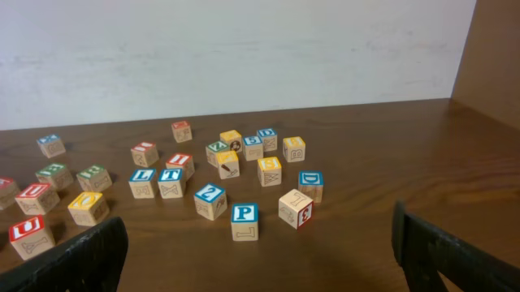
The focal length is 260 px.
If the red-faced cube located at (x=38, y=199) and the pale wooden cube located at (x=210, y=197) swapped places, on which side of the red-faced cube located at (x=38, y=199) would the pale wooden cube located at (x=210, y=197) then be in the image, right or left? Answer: left
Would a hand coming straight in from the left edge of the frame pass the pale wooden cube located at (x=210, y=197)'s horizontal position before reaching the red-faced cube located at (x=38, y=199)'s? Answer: no
